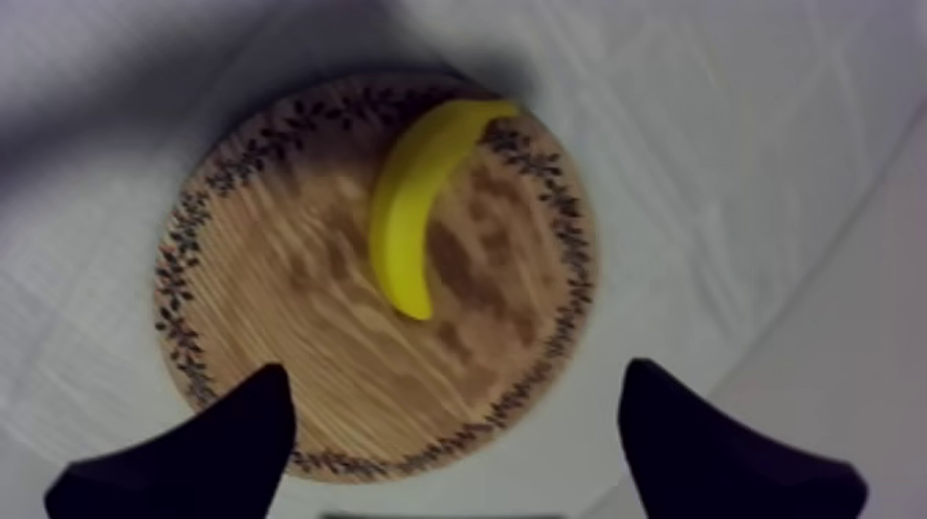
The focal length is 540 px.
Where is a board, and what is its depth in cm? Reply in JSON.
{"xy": [262, 276], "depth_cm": 29.9}
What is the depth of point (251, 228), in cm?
28.3
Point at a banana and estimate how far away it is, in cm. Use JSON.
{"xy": [404, 207], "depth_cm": 27.9}
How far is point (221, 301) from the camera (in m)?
0.292
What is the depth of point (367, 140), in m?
0.287
